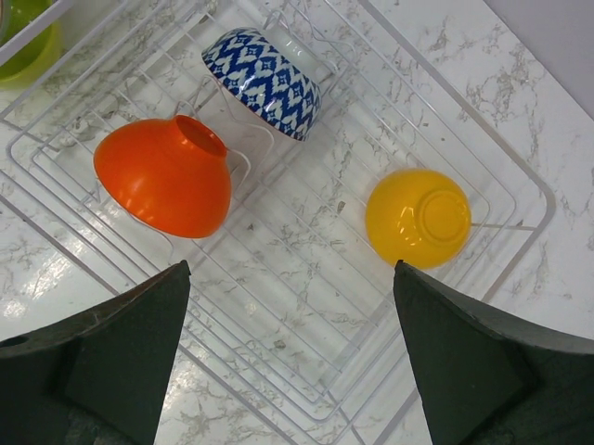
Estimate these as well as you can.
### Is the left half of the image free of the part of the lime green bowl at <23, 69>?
no

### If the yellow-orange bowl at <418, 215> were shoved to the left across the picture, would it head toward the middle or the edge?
the middle

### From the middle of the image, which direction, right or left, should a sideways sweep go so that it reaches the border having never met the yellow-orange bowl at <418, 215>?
left

